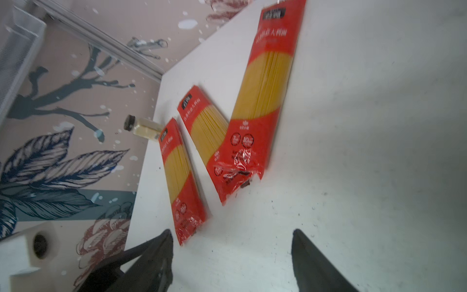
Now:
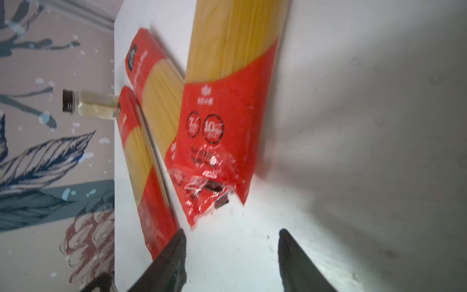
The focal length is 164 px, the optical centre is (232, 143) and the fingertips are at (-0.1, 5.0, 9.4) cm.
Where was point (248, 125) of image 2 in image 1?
[266, 140]
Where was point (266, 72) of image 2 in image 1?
[275, 118]
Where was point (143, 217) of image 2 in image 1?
[179, 206]
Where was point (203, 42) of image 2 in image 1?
[246, 101]
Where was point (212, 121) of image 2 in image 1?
[247, 137]
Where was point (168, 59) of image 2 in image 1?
[213, 105]
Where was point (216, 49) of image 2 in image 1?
[252, 105]
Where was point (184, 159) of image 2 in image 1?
[225, 159]
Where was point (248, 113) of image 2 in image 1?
[267, 134]
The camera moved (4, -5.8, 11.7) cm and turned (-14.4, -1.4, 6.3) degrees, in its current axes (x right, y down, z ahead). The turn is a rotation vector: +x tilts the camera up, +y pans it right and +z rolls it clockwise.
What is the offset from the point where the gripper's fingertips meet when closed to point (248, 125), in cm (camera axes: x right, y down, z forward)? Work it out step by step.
In image 1: (266, 140)
Lens distortion: small
Without the rotation = (266, 140) rotated by (14.4, 1.4, -6.3) degrees = (269, 93)
Parallax in y = 93 - 125 = -32 px
Pixels from centre = 93 - 143 = -50 px
Depth = (focal length · move down - pixels from centre · move ahead) / parallax = (164 · (-5.8) - (-50) · 11.7) / (-32) = (-951.2 - (-585)) / (-32) = -366.2 / (-32) = 11.4 cm
Right of the camera ≈ 1.1 cm
Down from the camera ≈ -1.1 cm
From the fingertips = (right, down, depth) - fingertips = (1.1, -1.1, 11.4) - (-0.1, 5.0, 9.4) = (1.2, -6.1, 2.0) cm
If I closed now, would that point be between the fingertips? no
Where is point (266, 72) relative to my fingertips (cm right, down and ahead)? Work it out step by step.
In image 1: (275, 118)
Lens distortion: small
Without the rotation = (275, 118) rotated by (14.4, 1.4, -6.3) degrees = (277, 67)
Parallax in x = 277 - 266 = 11 px
Pixels from centre = 277 - 232 = 45 px
Depth = (focal length · move right - pixels from centre · move ahead) / parallax = (164 · 4 - 45 · 11.7) / 11 = (656 - 526.5) / 11 = 129.5 / 11 = 11.8 cm
Right of the camera ≈ 2.4 cm
Down from the camera ≈ -4.8 cm
From the fingertips = (right, down, depth) - fingertips = (2.4, -4.8, 11.8) - (-0.1, 5.0, 9.4) = (2.5, -9.8, 2.4) cm
If I closed now, would that point be between the fingertips? no
